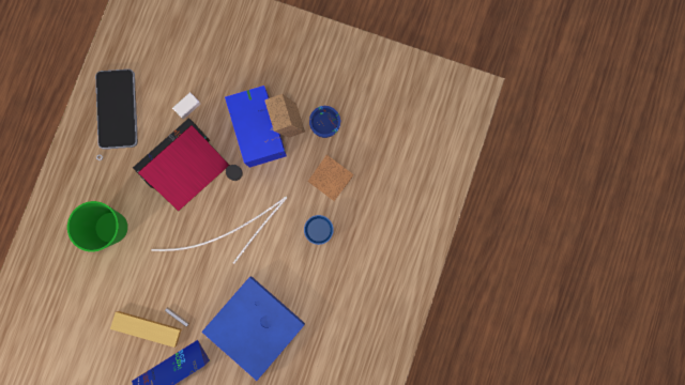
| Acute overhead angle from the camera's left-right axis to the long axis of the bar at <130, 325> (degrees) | 16 |
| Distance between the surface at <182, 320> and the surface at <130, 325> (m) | 0.089 |
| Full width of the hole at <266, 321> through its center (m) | 0.021 |
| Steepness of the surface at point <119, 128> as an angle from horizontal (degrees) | 0 |
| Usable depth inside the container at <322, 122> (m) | 0.022 |
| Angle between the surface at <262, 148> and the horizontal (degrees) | 0 |
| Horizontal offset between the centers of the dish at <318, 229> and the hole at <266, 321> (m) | 0.182 |
